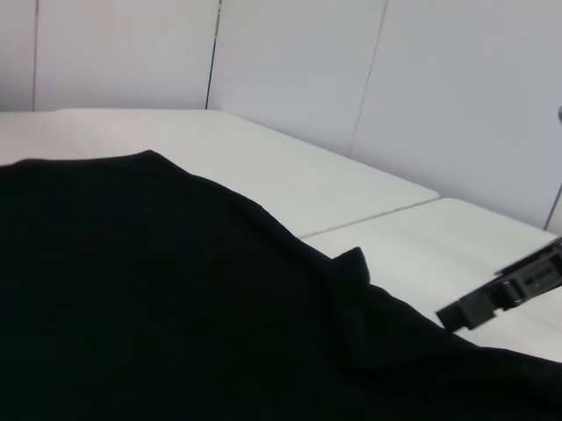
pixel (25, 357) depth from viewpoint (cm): 35
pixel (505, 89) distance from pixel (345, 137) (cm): 31
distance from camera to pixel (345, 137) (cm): 108
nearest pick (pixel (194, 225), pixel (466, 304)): pixel (466, 304)
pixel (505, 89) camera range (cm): 88
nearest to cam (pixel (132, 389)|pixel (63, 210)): pixel (132, 389)
